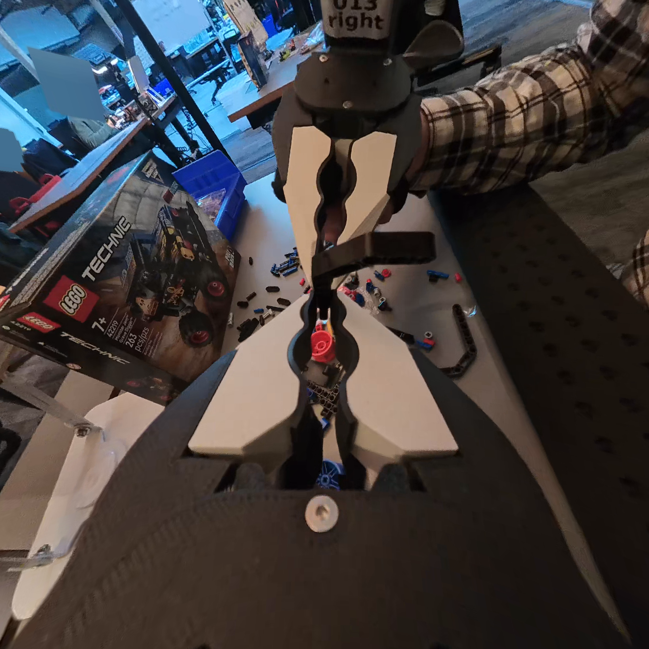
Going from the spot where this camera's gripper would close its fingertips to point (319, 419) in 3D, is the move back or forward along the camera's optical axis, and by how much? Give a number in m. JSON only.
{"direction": "forward", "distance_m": 0.115}

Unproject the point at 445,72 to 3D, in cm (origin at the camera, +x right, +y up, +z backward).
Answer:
(20.3, 42.1, -45.6)

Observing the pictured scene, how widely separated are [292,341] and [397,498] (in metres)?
0.06

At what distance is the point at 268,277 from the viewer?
42.5 cm

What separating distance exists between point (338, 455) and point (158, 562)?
0.21 meters

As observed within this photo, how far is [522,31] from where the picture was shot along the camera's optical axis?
6.882 ft

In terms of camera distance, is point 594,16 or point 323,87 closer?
point 323,87

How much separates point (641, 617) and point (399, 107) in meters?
0.29

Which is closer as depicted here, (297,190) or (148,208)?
(297,190)

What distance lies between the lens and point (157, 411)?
0.35 meters

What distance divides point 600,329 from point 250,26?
7.487 feet

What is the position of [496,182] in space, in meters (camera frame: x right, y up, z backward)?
(0.188, 0.155, -0.297)

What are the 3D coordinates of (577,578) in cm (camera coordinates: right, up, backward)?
(4.2, -4.2, -4.5)

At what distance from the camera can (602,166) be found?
1.18 meters

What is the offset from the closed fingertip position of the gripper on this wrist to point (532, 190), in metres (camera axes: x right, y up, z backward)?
(0.223, 0.129, -0.141)

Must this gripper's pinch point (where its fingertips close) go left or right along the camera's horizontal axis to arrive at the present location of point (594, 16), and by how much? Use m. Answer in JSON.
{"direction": "right", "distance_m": 0.230}

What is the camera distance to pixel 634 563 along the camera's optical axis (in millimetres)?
139

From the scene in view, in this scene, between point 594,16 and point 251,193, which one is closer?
point 594,16

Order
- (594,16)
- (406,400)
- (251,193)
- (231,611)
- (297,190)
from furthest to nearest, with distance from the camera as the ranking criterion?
(251,193) → (594,16) → (297,190) → (406,400) → (231,611)

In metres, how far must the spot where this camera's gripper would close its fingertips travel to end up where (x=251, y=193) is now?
0.58

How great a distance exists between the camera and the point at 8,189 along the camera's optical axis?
2.21 m

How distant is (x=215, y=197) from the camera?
0.56 metres

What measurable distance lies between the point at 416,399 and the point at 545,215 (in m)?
0.30

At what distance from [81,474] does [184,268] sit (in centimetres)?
28.0

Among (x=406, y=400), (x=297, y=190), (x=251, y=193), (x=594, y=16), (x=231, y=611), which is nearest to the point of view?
(x=231, y=611)

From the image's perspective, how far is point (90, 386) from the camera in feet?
1.50

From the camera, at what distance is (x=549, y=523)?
0.05 meters
